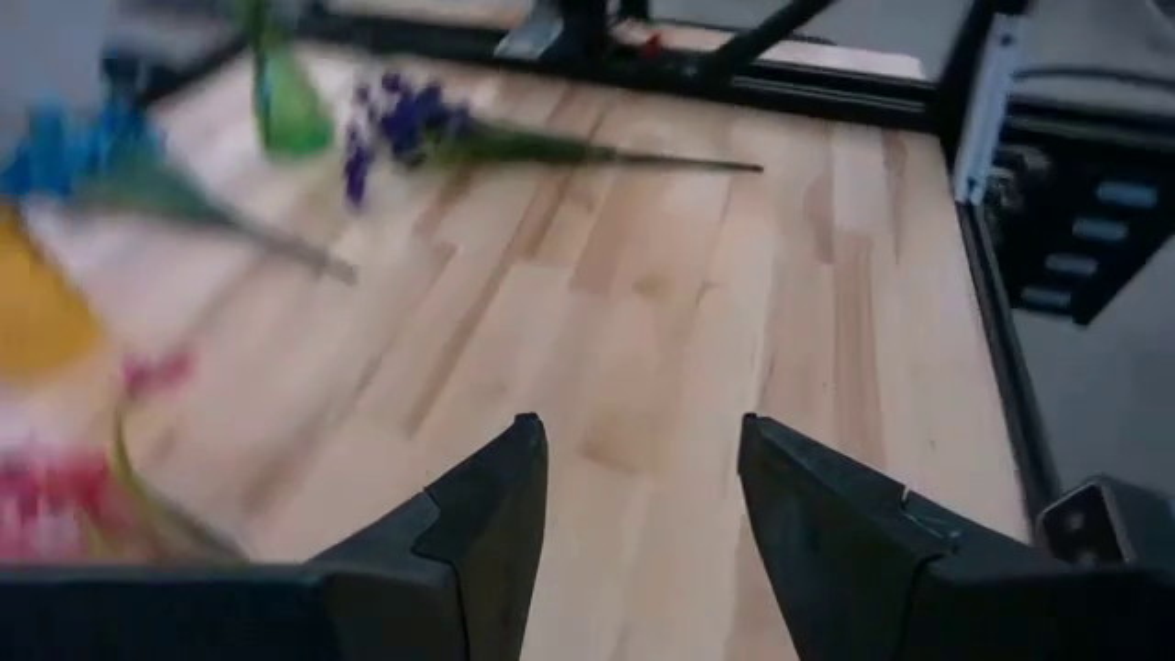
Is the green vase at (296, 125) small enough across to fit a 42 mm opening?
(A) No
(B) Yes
A
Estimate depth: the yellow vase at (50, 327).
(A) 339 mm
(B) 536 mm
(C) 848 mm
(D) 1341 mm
A
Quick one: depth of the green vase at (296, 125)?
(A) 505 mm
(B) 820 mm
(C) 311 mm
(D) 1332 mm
A
